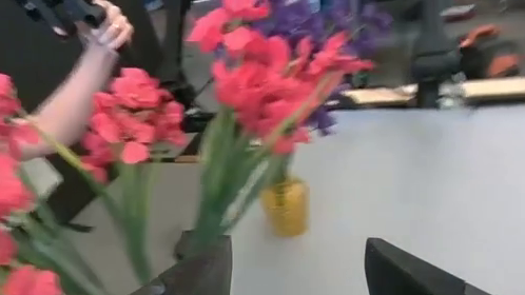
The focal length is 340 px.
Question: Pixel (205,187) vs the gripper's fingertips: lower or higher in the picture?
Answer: higher

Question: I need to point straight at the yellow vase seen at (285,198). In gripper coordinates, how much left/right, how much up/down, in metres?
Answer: right: 0.012, down: 0.138

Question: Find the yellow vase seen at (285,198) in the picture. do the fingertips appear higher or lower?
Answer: lower

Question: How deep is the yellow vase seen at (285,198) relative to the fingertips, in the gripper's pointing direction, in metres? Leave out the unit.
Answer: 0.384

